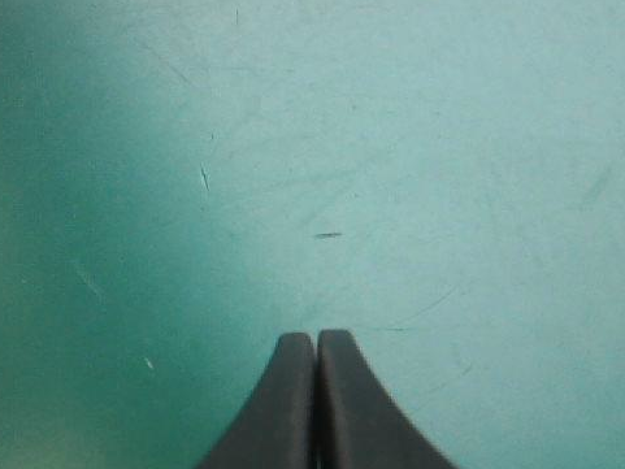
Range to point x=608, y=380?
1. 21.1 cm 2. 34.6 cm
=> 1.
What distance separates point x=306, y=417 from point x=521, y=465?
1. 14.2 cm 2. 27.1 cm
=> 1.
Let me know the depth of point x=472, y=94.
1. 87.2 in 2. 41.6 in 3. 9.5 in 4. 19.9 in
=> 3.
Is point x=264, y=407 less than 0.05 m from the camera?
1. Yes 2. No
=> 2.
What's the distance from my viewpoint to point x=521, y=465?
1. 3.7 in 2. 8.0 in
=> 2.
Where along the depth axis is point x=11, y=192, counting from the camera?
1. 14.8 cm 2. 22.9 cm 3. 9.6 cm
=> 2.
